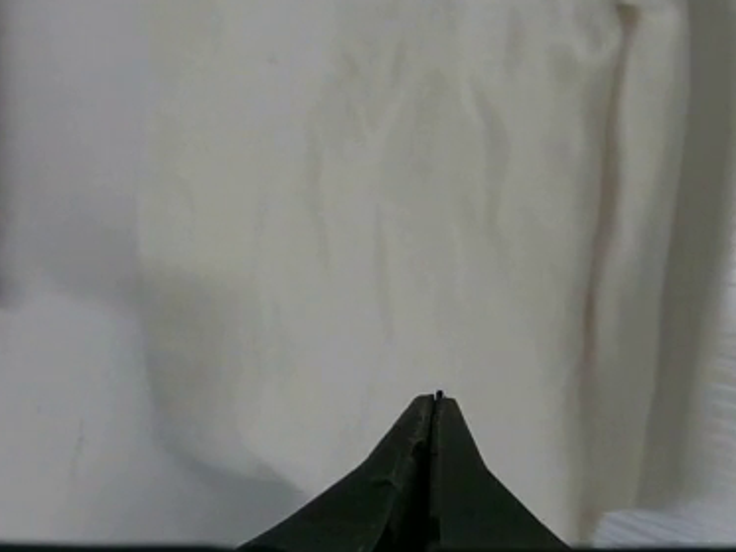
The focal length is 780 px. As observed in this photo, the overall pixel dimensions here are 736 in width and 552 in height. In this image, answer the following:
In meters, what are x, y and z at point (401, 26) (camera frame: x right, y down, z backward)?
(0.011, -0.076, -0.240)

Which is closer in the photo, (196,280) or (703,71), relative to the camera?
(703,71)

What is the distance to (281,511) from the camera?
35.2 cm

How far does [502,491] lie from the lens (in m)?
0.096

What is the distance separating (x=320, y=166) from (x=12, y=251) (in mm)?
344

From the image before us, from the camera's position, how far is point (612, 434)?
0.199 meters

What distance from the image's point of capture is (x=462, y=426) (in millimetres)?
125

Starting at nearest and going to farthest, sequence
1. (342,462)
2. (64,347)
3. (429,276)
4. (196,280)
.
(429,276)
(342,462)
(196,280)
(64,347)

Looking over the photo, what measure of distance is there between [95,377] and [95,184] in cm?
11.0

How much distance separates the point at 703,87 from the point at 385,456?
0.154m

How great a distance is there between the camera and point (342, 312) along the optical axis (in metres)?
0.252

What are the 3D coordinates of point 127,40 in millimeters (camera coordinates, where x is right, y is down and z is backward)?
(-120, -119, -415)

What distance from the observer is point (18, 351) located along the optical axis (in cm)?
53.8

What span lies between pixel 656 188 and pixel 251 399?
0.543 ft

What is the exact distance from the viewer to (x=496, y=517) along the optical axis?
0.086 meters

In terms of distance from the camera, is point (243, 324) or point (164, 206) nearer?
point (243, 324)

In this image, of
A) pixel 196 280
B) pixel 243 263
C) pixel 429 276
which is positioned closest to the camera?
pixel 429 276

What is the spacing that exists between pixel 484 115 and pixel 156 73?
0.162m

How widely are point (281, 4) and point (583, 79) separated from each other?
0.121 meters

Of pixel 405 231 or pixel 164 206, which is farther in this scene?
pixel 164 206

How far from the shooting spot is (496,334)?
209mm

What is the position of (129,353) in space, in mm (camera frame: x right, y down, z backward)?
(-128, 43, -437)

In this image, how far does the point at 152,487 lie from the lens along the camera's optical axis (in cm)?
43.0
